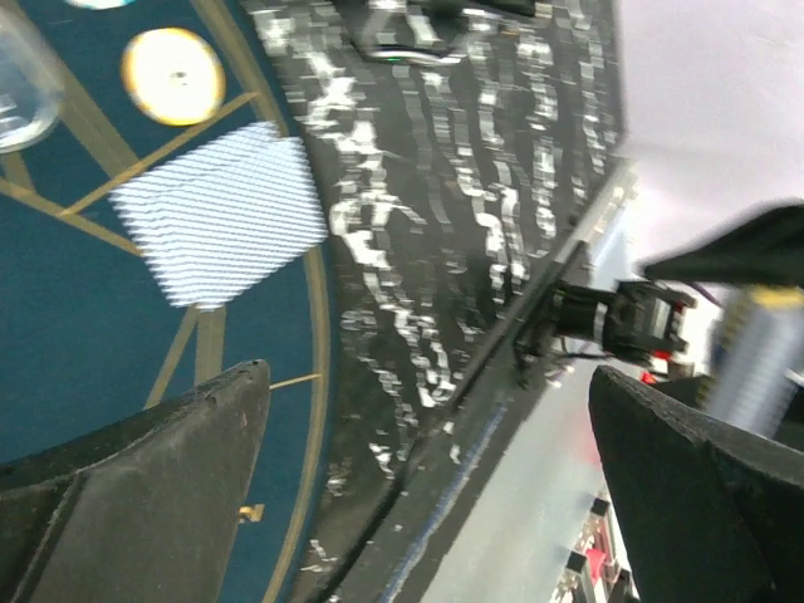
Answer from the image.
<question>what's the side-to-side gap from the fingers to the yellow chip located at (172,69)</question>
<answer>11.5 cm to the left</answer>
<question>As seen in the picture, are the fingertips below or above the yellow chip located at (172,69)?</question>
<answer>below</answer>
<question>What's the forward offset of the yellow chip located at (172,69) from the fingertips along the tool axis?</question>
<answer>15.4 cm</answer>
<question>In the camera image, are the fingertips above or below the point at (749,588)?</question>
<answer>above</answer>
